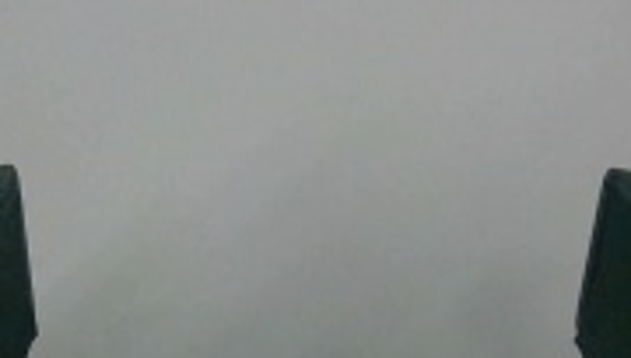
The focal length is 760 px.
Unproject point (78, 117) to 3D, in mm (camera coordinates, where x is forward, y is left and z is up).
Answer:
(169, 53, 14)

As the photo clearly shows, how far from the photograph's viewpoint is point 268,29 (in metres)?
0.186

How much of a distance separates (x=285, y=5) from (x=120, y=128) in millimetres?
53

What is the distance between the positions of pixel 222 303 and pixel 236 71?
0.199 ft

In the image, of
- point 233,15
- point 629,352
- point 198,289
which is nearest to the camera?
point 629,352

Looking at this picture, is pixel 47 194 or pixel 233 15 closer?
pixel 47 194

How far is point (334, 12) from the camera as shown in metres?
0.189

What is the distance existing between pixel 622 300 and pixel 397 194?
0.063m

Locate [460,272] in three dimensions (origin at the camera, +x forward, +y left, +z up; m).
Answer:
(0.142, -0.027, -0.017)

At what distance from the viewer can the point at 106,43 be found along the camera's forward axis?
0.605 ft

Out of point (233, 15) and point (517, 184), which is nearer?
point (517, 184)

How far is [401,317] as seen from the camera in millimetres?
137

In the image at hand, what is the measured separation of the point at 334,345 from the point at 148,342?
3.4 cm

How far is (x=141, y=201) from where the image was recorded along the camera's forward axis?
0.154m

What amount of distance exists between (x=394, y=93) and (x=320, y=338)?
6.2 cm

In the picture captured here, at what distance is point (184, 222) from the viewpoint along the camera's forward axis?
151 mm

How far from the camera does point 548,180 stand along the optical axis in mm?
155

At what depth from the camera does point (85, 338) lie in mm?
135

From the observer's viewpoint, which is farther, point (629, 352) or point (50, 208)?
point (50, 208)

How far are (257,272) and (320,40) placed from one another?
0.065 m

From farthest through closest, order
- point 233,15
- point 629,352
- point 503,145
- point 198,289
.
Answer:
point 233,15, point 503,145, point 198,289, point 629,352

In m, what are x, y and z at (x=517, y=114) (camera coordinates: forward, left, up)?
(0.167, -0.042, 0.013)

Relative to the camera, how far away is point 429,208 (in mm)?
152
